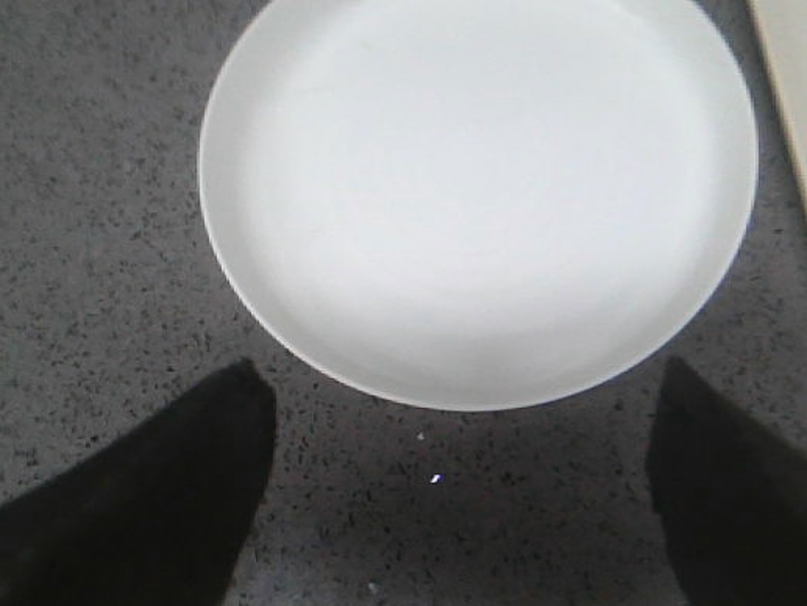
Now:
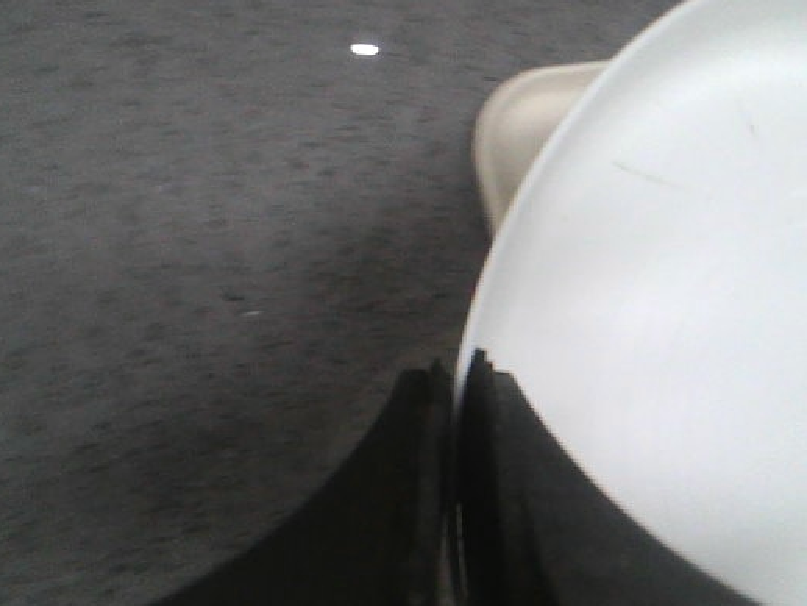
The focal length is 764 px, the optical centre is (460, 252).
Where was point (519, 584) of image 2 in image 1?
on the gripper
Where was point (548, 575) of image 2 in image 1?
on the gripper
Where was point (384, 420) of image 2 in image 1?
on the gripper
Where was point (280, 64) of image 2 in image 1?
out of view
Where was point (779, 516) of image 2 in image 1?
out of view
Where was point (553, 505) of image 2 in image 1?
on the gripper
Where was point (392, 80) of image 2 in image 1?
out of view
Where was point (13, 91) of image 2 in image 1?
out of view
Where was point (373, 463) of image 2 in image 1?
on the gripper
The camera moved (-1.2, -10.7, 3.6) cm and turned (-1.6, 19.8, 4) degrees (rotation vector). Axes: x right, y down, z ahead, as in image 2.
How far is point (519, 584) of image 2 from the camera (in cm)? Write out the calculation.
In image 1: it moves with the camera, so can't triangulate
Depth by eye ≈ 6.9 cm
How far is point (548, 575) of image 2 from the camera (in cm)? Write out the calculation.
In image 1: it moves with the camera, so can't triangulate
Depth by eye ≈ 6.6 cm
